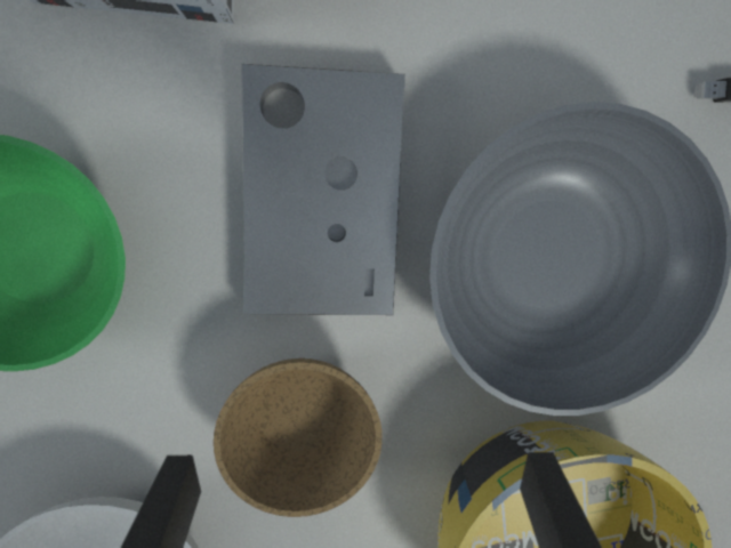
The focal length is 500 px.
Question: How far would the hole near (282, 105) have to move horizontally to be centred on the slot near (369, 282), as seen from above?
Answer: 9 centimeters.

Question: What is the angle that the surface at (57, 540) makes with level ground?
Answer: 31 degrees.

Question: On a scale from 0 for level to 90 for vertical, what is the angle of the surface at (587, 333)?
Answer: 35 degrees.

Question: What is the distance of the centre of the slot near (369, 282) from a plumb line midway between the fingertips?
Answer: 3 centimeters.

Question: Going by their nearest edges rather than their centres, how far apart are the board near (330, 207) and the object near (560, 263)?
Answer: 2 centimeters.

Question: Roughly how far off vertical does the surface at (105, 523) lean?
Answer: 90 degrees.

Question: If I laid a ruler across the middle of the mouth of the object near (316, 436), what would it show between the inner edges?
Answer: 7 centimeters.

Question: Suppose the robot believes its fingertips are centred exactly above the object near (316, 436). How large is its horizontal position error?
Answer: 5 centimeters.

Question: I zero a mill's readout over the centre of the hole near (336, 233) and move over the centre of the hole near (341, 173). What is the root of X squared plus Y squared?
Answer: 3 centimeters.

